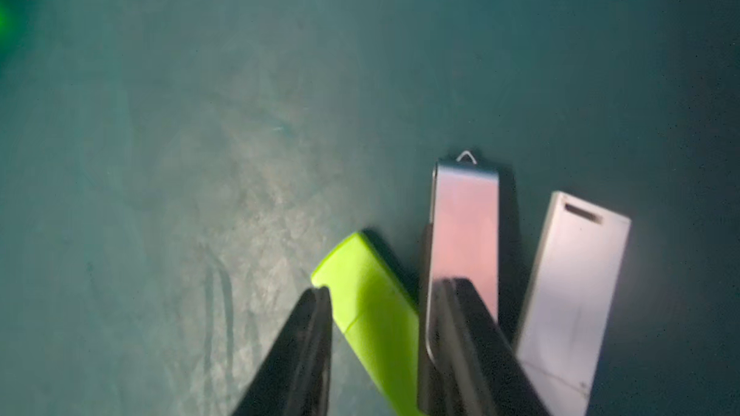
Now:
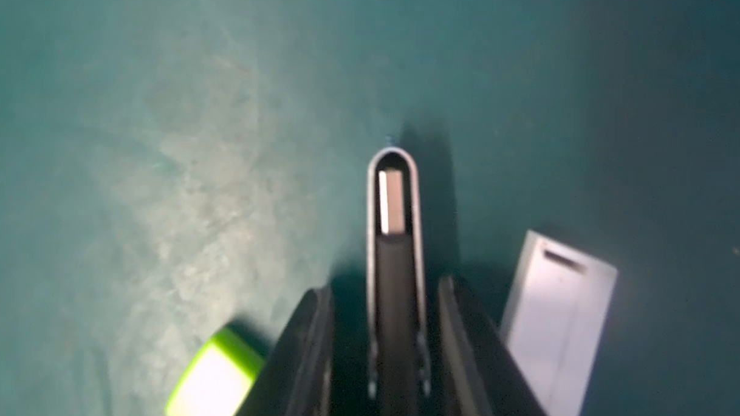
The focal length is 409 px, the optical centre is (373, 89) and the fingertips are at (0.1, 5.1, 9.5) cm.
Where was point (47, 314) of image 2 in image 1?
[187, 240]
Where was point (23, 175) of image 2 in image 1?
[175, 130]
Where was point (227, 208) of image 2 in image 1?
[331, 166]
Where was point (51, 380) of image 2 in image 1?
[187, 293]
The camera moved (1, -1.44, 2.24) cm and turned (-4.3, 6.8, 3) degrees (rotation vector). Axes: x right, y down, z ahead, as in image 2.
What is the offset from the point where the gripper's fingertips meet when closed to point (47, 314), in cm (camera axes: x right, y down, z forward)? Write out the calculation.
In image 1: (187, 240)
Lens distortion: small
With the camera's turn undone = (187, 240) rotated by (4.3, -6.8, -3) degrees = (139, 225)
Shift in x = 139 - 47 = 92 px
Pixels from centre = 139 - 373 = -234 px
Depth = (focal length × move right - pixels from centre × move ahead) / shift = (409 × 1 - (-234) × 2.24) / 92 = (409 - (-524.16)) / 92 = 933.16 / 92 = 10.1 cm
Right of the camera ≈ -8.1 cm
Down from the camera ≈ 5.2 cm
Offset = (right, down, depth) - fingertips = (-8.1, 5.2, 10.1) - (0.1, 5.1, 9.5) = (-8.2, 0.1, 0.6) cm
Between the fingers? no
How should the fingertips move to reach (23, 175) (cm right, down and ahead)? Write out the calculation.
In image 1: (175, 130)
Lens distortion: small
With the camera's turn undone = (175, 130) rotated by (4.3, -6.8, -3) degrees = (114, 113)
Shift in x = 114 - 23 = 91 px
Pixels from centre = 114 - 373 = -259 px
Depth = (focal length × move right - pixels from centre × move ahead) / shift = (409 × 1 - (-259) × 2.24) / 91 = (409 - (-580.16)) / 91 = 989.16 / 91 = 10.9 cm
Right of the camera = (x - centre x) × depth / focal length = (23 - 373) × 10.9 / 409 = -9.3 cm
Down from the camera = (y - centre y) × depth / focal length = (175 - 89) × 10.9 / 409 = 2.3 cm
Offset = (right, down, depth) - fingertips = (-9.3, 2.3, 10.9) - (0.1, 5.1, 9.5) = (-9.4, -2.8, 1.4) cm
Between the fingers? no
